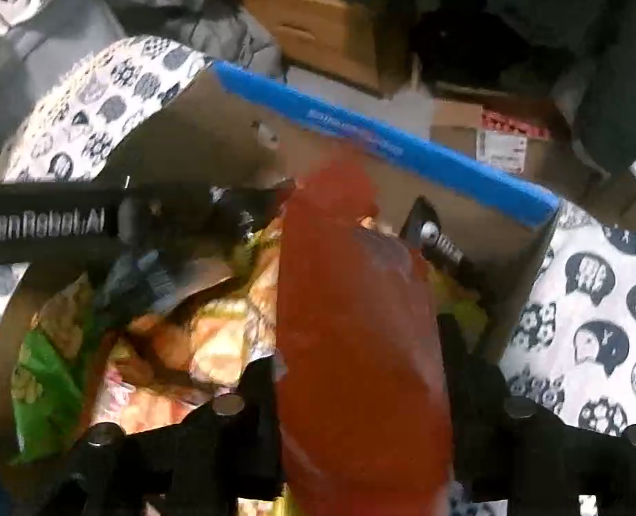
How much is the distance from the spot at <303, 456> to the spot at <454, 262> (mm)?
179mm.

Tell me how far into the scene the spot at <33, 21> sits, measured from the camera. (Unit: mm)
355mm.

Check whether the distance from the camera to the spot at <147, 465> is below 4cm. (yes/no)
No.

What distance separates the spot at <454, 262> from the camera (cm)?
23.1cm.

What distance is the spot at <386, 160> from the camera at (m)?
0.218m.

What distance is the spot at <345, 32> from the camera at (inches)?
27.0in.

